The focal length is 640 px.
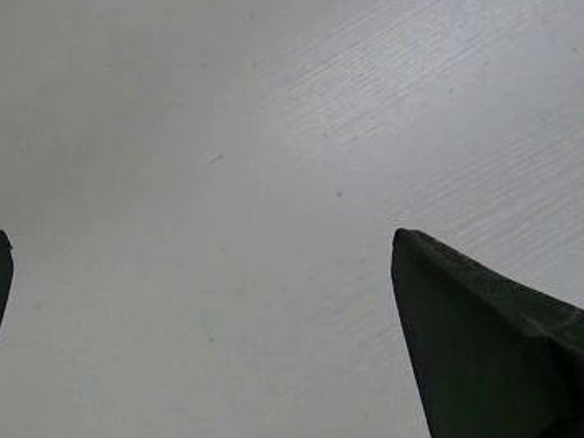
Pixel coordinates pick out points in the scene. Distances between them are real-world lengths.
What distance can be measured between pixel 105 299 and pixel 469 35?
288 mm

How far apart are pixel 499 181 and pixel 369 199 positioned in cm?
7.9

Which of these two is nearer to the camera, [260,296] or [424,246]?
[424,246]

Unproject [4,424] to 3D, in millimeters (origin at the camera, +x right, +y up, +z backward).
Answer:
(-184, -131, -401)

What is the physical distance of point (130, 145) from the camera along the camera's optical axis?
1.356ft

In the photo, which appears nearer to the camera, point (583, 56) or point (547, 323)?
point (547, 323)

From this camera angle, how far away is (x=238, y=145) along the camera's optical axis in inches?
16.24

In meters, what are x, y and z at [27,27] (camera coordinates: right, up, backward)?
(-0.184, 0.133, -0.421)

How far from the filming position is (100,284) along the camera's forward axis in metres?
0.41

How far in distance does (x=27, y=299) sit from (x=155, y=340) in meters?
0.09

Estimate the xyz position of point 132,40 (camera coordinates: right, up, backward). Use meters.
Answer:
(-0.108, 0.121, -0.419)

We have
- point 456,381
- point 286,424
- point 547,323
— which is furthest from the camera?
point 286,424

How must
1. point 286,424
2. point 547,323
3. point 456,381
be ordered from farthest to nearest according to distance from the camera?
point 286,424, point 456,381, point 547,323

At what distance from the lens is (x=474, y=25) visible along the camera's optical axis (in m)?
0.42

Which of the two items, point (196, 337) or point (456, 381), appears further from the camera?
point (196, 337)

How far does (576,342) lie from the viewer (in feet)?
0.28

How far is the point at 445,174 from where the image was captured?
1.345ft

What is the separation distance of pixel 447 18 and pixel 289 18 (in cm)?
10.1

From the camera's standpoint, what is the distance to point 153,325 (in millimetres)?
405

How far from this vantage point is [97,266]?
1.338ft

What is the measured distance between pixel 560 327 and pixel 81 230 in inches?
14.27

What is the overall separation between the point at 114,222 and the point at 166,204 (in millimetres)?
37

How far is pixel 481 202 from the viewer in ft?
1.34
